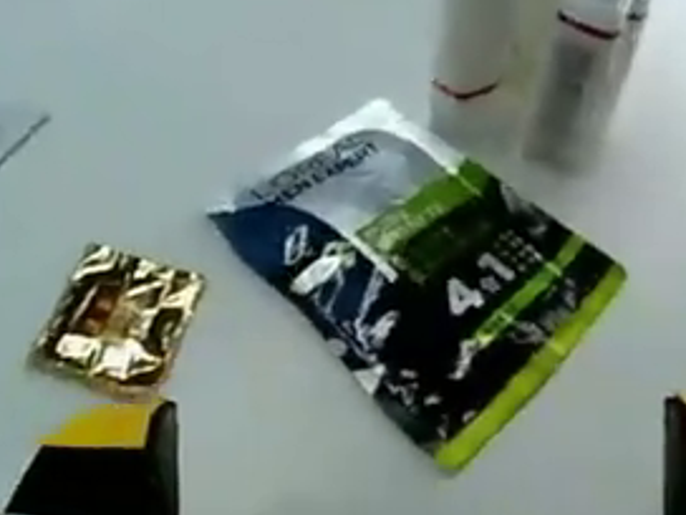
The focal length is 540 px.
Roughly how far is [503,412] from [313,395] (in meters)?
0.066

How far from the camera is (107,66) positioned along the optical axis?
31.8 centimetres

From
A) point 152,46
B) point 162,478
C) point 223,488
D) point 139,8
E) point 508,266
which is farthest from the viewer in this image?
point 139,8

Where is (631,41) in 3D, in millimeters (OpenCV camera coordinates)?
(136, -99, 211)

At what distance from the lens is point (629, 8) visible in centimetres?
19.5

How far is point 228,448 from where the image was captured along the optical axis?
174mm

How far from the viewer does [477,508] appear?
0.159 metres

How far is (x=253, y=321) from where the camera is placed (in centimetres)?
20.4

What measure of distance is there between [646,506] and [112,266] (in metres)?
0.231

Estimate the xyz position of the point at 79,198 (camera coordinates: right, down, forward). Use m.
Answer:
(-0.134, -0.025, 0.245)

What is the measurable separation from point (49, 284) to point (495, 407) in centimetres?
19.2

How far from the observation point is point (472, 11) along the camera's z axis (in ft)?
0.665

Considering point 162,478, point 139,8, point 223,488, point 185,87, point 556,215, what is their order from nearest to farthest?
point 162,478
point 223,488
point 556,215
point 185,87
point 139,8

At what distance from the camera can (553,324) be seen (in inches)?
7.73

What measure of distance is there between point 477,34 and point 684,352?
0.164 m

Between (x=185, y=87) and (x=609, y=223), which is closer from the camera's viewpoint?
(x=609, y=223)

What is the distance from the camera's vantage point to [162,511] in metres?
0.085

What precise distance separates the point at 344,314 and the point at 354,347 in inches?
0.56

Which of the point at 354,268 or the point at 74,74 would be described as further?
the point at 74,74

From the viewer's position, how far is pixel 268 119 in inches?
10.93

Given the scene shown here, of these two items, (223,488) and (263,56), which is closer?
(223,488)

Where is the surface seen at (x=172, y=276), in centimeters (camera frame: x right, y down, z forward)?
(-7.1, 0.9, 21.7)

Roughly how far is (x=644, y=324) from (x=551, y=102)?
10.9 centimetres
